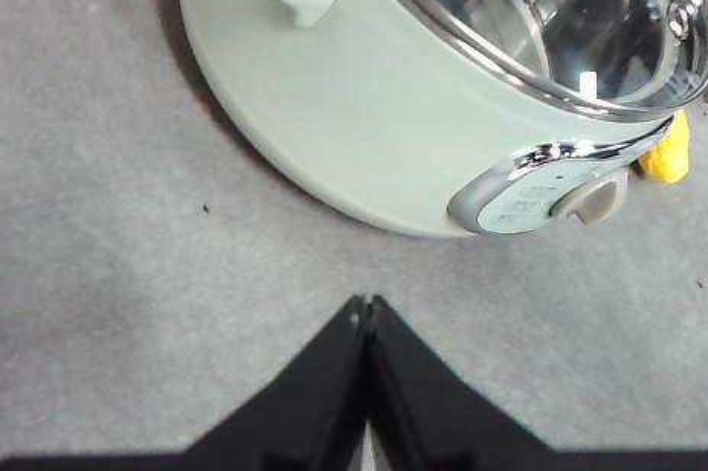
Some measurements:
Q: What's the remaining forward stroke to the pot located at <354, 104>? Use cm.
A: 15.1 cm.
